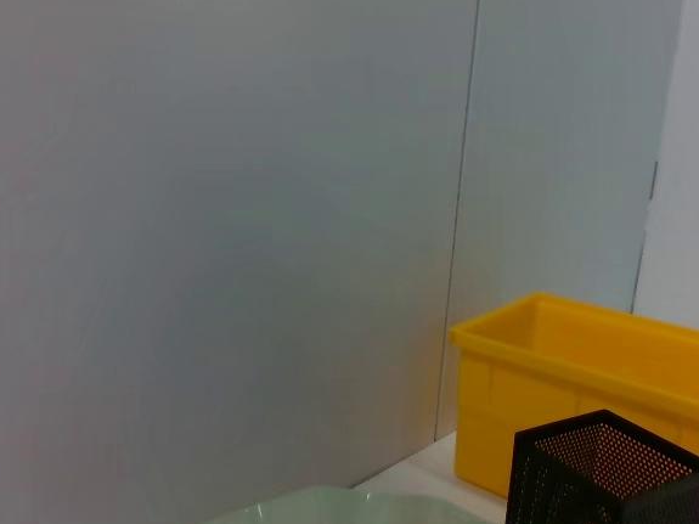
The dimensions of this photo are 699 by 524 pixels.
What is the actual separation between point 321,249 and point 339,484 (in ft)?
0.596

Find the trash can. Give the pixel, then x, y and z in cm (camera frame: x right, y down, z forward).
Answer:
(593, 378), at (15.2, 7.3, 46.5)

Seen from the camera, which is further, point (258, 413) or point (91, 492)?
point (258, 413)

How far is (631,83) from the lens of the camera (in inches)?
30.13

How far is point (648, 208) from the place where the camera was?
34.45 inches

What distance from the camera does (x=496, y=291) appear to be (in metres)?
0.643

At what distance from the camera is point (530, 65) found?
60.5 centimetres

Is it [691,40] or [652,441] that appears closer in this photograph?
[652,441]

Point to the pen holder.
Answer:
(606, 494)

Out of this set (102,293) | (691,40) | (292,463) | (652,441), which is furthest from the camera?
(691,40)

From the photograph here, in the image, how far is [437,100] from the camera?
519 millimetres

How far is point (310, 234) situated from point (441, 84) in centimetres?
15.4

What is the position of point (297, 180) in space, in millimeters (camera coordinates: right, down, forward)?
(-31, -48, 434)

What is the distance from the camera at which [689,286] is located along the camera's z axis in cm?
86.2

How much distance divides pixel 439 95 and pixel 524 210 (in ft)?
0.572

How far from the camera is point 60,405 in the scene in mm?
350

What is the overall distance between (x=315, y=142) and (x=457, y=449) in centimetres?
26.0

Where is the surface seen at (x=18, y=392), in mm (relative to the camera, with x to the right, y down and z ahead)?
(-148, 58, 333)

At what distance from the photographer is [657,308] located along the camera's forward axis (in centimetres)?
88.6
